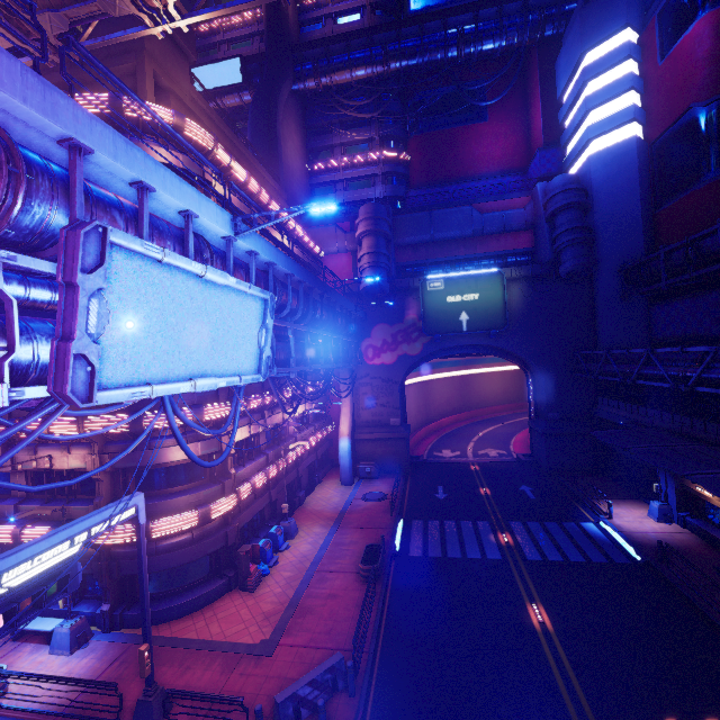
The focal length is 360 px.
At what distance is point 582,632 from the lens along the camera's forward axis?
1412cm

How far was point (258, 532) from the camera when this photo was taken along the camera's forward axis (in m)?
21.9

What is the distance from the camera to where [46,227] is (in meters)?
6.10

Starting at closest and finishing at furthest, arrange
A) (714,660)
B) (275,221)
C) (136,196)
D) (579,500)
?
1. (136,196)
2. (275,221)
3. (714,660)
4. (579,500)

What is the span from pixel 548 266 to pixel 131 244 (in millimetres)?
33766

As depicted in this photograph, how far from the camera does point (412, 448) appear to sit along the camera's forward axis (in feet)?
144

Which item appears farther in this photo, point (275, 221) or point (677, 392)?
point (677, 392)

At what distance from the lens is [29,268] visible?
237 inches

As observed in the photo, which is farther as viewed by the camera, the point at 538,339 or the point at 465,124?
the point at 465,124

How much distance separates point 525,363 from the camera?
35.4 metres

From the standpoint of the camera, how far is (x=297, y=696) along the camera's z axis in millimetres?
11250

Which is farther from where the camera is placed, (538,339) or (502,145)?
(502,145)

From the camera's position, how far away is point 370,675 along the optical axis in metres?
12.8

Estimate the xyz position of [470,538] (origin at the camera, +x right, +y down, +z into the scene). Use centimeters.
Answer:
(675, 1087, 2194)

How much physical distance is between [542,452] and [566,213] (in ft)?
68.5

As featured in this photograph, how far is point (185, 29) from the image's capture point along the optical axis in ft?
43.8

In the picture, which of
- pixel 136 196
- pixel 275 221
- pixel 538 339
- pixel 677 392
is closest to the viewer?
pixel 136 196

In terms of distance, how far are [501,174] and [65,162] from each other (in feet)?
150

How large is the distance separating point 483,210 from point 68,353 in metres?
37.2

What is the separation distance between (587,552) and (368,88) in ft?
172

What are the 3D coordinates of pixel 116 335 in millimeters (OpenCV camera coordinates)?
(-4498, -447, 6648)

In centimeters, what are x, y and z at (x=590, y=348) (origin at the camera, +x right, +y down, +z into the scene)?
(2045, -105, 3200)

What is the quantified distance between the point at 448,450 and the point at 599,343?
19.5 meters
